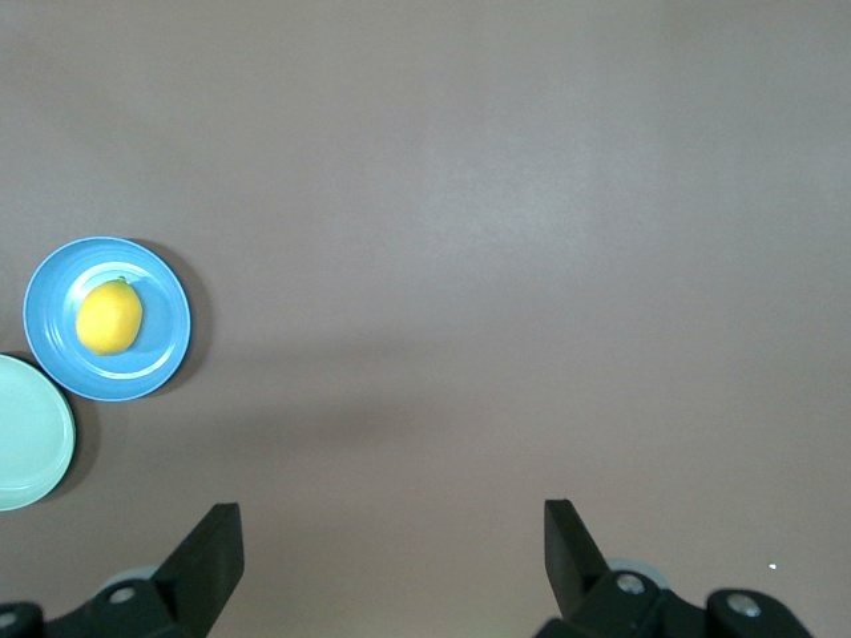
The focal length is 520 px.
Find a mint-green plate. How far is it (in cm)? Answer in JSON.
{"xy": [36, 419], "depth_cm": 64.3}
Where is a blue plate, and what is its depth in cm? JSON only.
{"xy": [89, 262], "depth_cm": 62.0}
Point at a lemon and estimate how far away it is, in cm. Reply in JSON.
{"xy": [111, 309], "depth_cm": 57.5}
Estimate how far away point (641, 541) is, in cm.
66.5
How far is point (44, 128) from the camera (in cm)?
61.3
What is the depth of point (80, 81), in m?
0.606
